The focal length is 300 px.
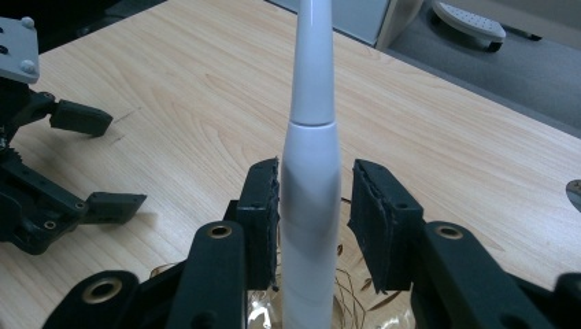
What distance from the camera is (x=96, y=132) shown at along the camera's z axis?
266 mm

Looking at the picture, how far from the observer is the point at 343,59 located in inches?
14.53

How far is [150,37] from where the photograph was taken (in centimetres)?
36.8

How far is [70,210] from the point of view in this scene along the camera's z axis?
0.572 feet

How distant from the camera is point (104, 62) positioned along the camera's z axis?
0.334 m

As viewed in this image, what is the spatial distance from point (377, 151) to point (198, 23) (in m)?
0.290

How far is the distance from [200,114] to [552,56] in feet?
6.174

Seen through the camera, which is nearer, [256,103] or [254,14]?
[256,103]

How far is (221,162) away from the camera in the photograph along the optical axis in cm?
26.6

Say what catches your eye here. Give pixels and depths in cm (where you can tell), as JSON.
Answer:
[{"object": "white toothbrush", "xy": [311, 192], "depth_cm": 9.0}, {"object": "clear cup", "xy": [356, 298]}]

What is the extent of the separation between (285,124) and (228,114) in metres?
0.059

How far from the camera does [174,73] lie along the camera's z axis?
1.087ft

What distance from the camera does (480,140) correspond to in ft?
0.997

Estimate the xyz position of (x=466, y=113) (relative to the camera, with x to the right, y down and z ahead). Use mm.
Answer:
(195, -57, 328)

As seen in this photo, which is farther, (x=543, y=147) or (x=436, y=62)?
(x=436, y=62)

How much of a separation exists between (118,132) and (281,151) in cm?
15.4

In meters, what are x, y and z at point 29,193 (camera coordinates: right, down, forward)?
(-0.150, 0.017, 0.171)

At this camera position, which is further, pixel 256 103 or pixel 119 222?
pixel 256 103
